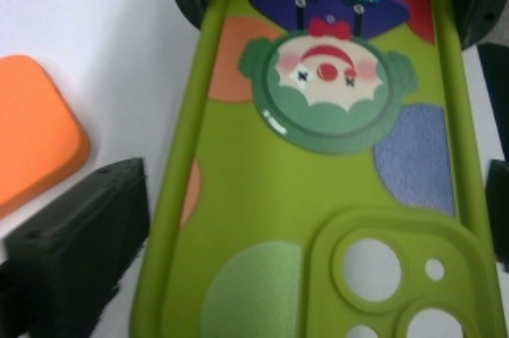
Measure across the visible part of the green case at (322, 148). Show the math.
Physical size ≈ 7.2 cm
Opposite edges: (173, 148), (475, 148)
Size in pixels = 475 - 173 = 302 px
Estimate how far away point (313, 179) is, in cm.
7.9
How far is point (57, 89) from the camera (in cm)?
17.4
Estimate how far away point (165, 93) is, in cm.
18.5
